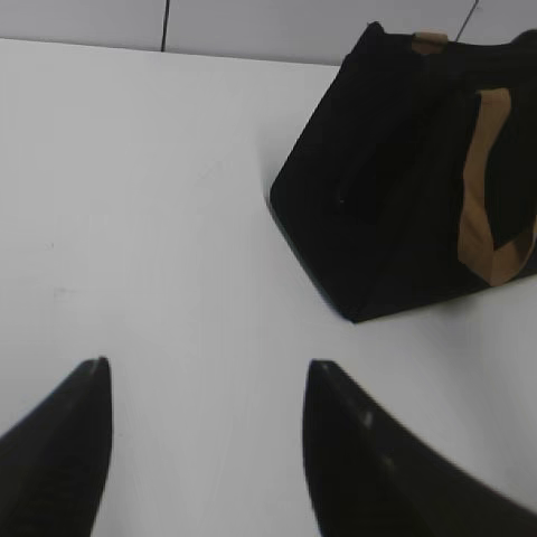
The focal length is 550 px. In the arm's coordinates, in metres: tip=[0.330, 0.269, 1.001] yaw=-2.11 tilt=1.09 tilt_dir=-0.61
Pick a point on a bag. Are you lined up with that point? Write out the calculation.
Bag: pixel (412, 195)
Where the gripper would land if lowered straight down: below the picture
Offset right in the picture ≈ 0.151 m
Offset up in the picture ≈ 0.214 m
Picture right, in the arm's axes = (cos(yaw), sin(yaw)) = (cos(-2.11), sin(-2.11)) = (-0.513, -0.858)
Picture up, in the arm's axes = (-sin(yaw), cos(yaw)) = (0.858, -0.513)
Move = offset right × picture right + offset up × picture up = 0.151 × (-0.513, -0.858) + 0.214 × (0.858, -0.513) = (0.106, -0.239) m
Goal = tip + move = (0.330, 0.269) + (0.106, -0.239) = (0.436, 0.030) m
Distance to move = √(0.106² + (-0.239)²) = 0.261 m
Lined up (within 0.02 m)? 0.261 ≥ 0.02, so no
